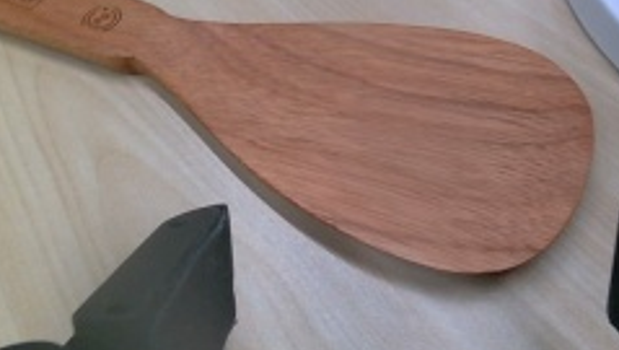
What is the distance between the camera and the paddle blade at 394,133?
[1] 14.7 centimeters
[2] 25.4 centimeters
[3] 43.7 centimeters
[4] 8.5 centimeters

[1] 14.7 centimeters

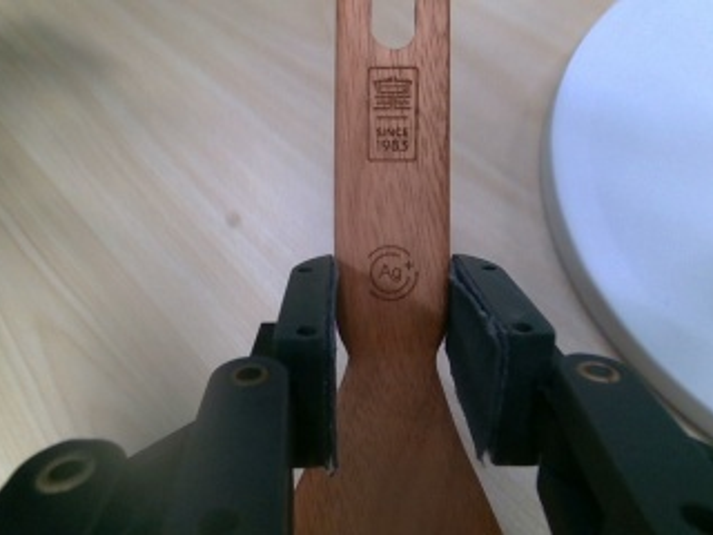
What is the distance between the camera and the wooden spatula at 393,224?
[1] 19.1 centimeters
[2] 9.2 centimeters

[2] 9.2 centimeters

